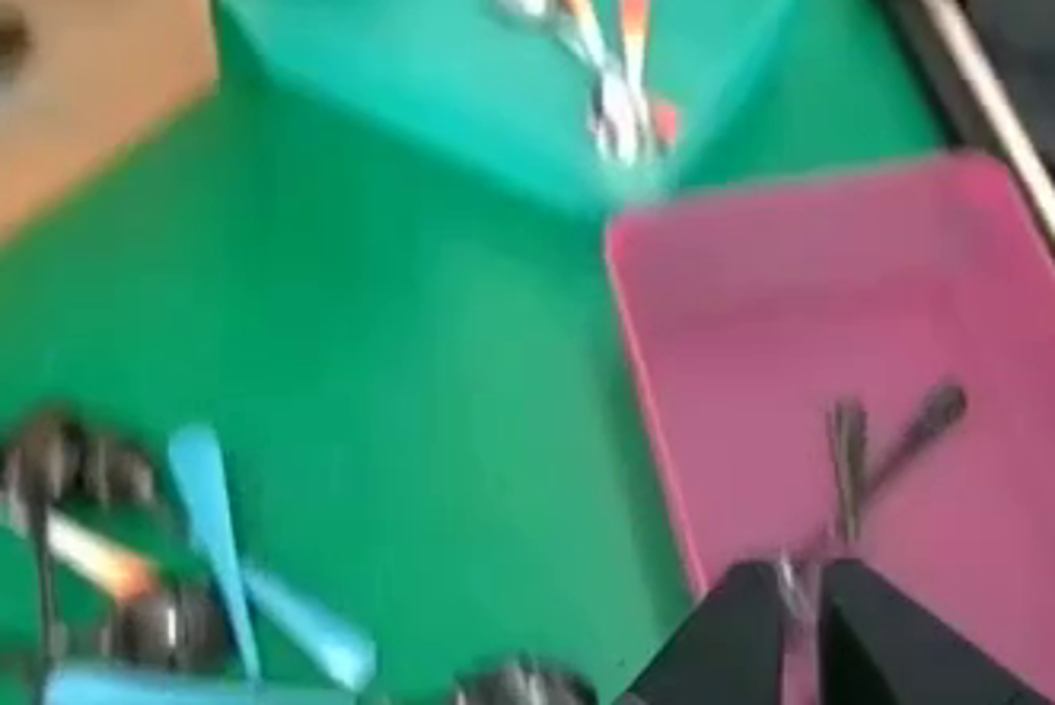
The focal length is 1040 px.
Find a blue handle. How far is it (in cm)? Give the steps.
Location: (106, 697)
Edges: (43, 698), (355, 698)
Size in the image = 355 - 43 = 312 px
True size: about 10.9 cm
Distance from the camera = focal length * true size / size in the image = 1040 * 10.9 / 312 = 36.3 cm
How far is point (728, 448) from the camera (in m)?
0.463
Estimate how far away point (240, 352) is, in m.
0.468
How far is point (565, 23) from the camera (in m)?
0.568
